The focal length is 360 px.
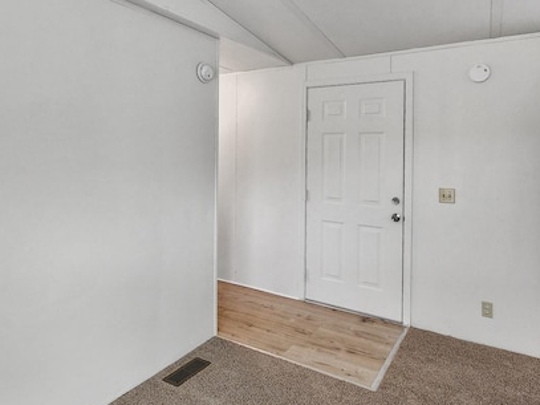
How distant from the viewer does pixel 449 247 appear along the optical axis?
2.67 m

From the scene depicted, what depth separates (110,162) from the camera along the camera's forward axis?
1914 mm

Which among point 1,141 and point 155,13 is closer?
point 1,141

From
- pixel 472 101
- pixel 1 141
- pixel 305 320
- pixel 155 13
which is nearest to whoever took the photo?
pixel 1 141

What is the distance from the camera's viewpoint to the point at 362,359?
2461mm

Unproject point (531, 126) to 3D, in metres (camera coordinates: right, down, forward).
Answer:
(1.73, -0.51, 2.30)

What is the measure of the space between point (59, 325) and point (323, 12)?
2278 mm

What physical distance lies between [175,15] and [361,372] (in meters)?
2.43

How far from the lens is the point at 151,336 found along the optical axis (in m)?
2.27

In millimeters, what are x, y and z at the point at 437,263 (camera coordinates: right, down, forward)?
(1262, 444, 2733)

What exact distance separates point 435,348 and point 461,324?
299 millimetres

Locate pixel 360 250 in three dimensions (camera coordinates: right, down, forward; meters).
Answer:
(0.76, 0.38, 3.06)

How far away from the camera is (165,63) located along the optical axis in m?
2.14

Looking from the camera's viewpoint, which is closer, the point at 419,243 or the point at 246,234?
the point at 419,243

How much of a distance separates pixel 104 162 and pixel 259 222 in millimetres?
1875

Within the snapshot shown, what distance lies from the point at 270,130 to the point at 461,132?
162cm

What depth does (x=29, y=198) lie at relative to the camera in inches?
63.8

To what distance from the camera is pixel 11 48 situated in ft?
4.90

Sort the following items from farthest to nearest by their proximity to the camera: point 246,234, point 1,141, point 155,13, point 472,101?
point 246,234 → point 472,101 → point 155,13 → point 1,141

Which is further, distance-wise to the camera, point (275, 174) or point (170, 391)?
point (275, 174)

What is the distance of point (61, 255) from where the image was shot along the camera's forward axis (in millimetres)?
1768

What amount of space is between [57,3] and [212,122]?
1118 millimetres

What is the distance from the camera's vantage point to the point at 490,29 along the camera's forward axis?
2.23m
